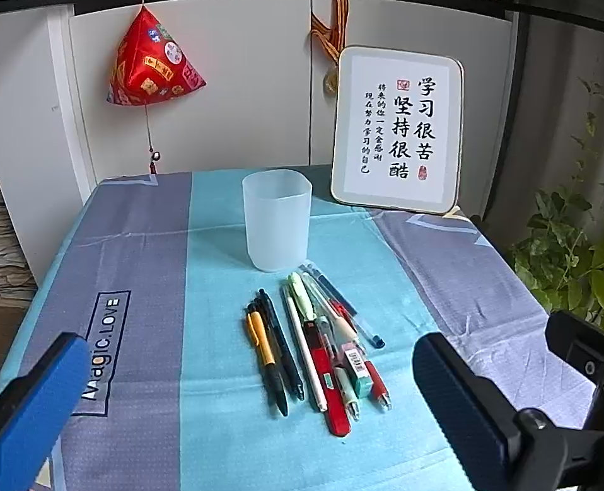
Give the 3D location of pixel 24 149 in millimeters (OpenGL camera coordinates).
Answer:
(-624, 215, -691)

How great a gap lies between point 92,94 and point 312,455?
2.664 feet

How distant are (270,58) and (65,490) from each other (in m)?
0.797

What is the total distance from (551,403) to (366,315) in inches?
8.44

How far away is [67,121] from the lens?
2.284ft

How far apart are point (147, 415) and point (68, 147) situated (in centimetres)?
68.3

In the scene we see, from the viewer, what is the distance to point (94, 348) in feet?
1.060

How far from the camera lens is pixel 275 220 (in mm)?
399

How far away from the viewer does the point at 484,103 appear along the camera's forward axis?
873mm

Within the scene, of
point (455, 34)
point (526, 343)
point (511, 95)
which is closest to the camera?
point (526, 343)

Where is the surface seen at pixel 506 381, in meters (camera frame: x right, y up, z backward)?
(0.197, -0.129, -0.316)

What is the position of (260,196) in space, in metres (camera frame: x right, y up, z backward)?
(-0.047, 0.056, -0.439)

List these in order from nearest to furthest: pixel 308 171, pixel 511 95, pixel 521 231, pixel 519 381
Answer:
pixel 519 381 → pixel 308 171 → pixel 511 95 → pixel 521 231

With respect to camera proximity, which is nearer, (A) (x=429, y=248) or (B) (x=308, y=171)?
(A) (x=429, y=248)

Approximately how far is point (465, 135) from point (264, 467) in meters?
0.922

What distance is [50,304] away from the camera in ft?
1.180

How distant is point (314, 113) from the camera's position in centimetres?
82.9

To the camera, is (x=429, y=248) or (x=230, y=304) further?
(x=429, y=248)

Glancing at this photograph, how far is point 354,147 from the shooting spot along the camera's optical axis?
0.551 m

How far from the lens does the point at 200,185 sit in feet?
1.983

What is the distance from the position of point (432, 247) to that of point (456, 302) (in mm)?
103

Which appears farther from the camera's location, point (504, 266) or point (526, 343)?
point (504, 266)

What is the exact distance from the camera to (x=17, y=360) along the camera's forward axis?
0.292m
